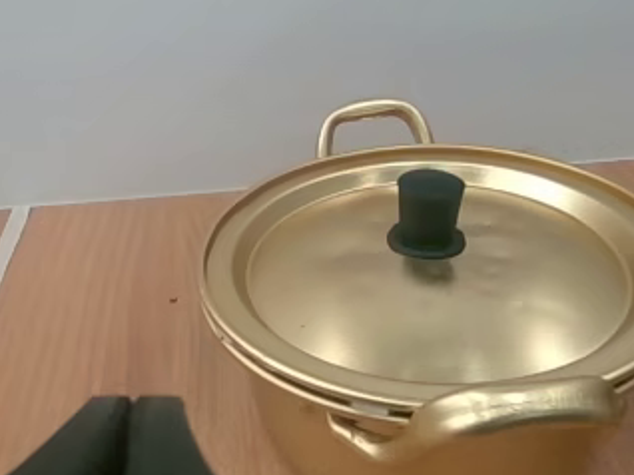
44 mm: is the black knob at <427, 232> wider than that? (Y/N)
N
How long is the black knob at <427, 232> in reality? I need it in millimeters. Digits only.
31
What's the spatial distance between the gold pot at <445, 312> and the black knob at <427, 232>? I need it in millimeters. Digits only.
33
